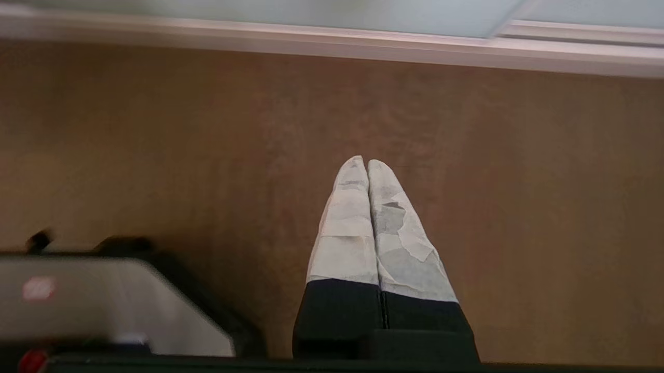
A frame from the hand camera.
From the lens, the spot at x=457, y=24 is about 602 millimetres away.
The range from the camera to the spot at x=518, y=299 is 732 millimetres.
The depth at the spot at x=222, y=212 is 687 millimetres.
The estimated depth of the spot at x=419, y=146 from the camera is 721 millimetres.
A string stretched from the spot at x=222, y=212 to the spot at x=411, y=32 would measure 515 millimetres.
Relative to the camera, the spot at x=411, y=32 sits at a depth of 636 millimetres.
The distance from the camera to the spot at x=118, y=264 is 411 millimetres.
